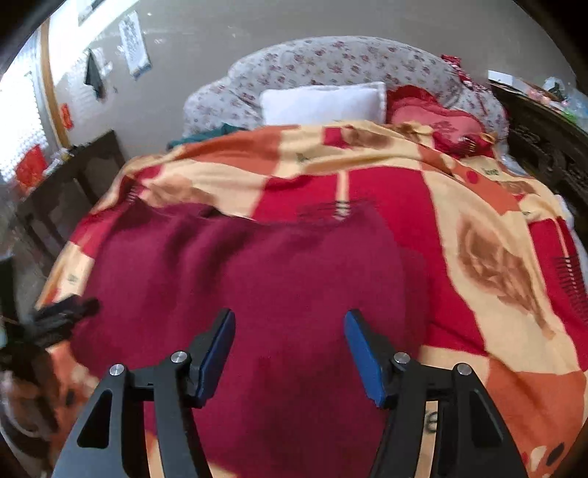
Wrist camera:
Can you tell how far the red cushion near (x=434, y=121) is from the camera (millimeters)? About 498 mm from the camera.
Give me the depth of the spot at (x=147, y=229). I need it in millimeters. Estimated at 239 mm.
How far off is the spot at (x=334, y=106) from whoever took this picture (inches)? 21.6 in, roughly.
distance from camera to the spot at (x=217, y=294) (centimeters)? It's roughly 17.8 cm from the lens.
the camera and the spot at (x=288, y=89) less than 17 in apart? nope
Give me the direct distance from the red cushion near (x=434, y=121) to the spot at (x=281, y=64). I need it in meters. Straight line: 0.545 m.
